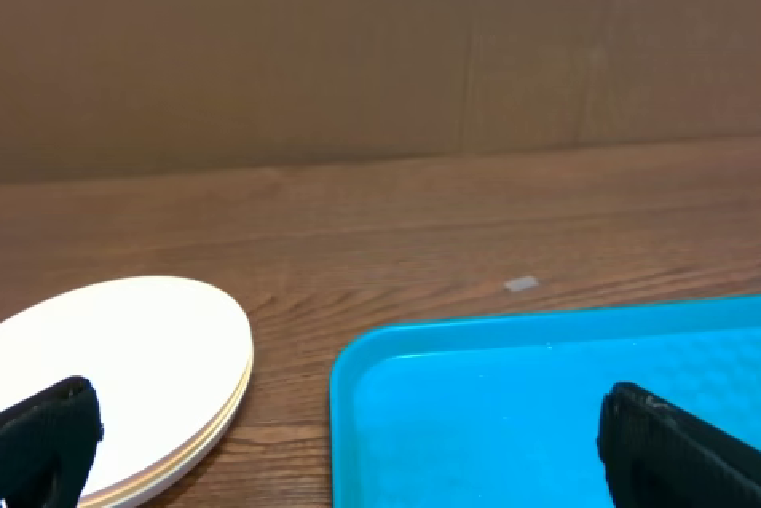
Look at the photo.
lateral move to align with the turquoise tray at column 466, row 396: 69 millimetres to the right
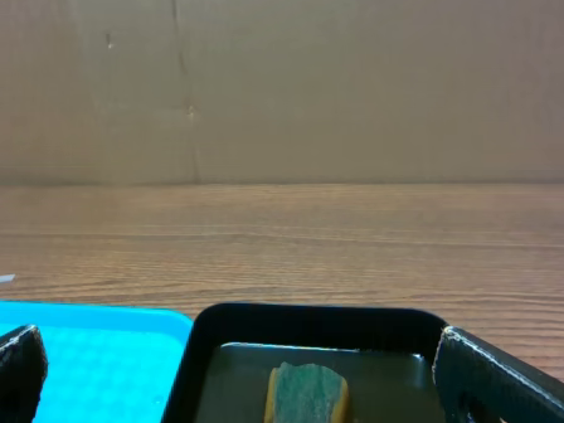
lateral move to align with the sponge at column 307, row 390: 44 millimetres to the right
